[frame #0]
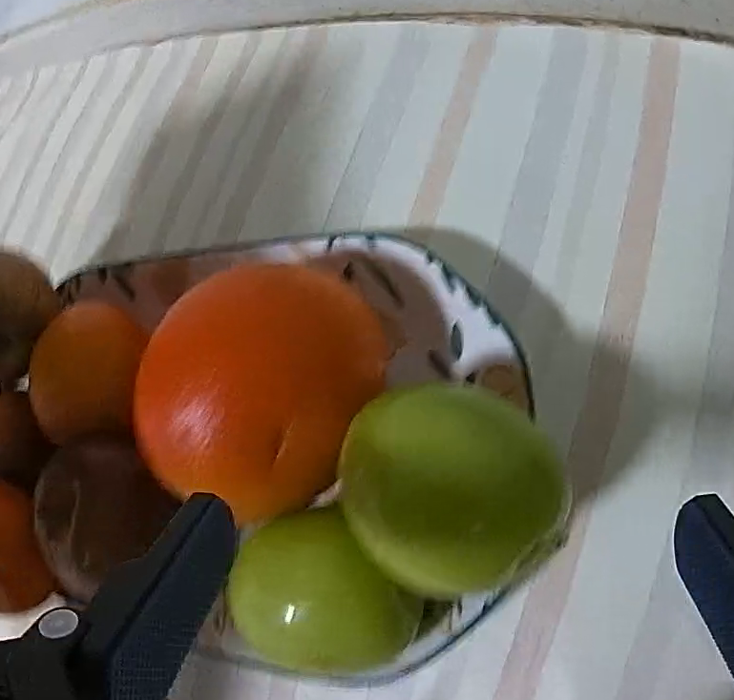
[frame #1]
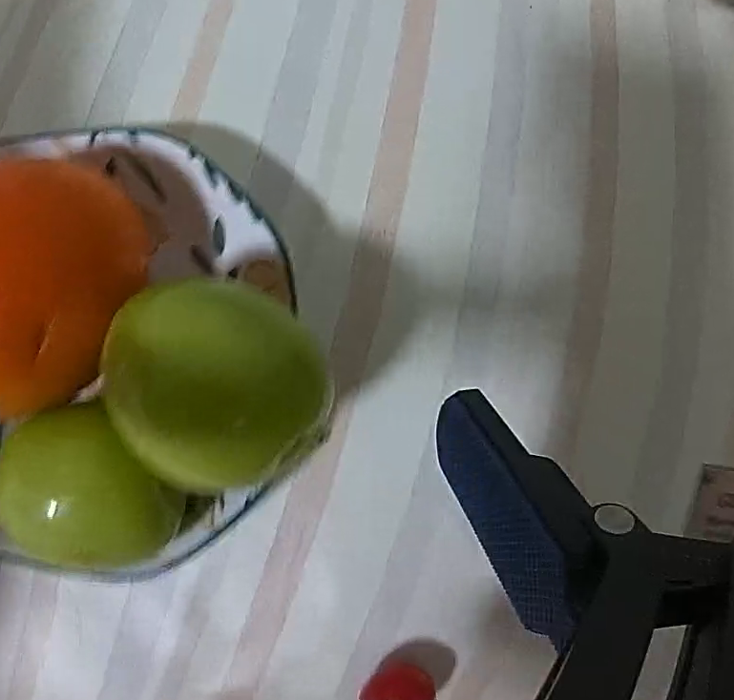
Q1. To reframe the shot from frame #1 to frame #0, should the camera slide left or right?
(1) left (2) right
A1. (1)

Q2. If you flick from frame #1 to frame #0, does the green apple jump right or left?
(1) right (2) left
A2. (1)

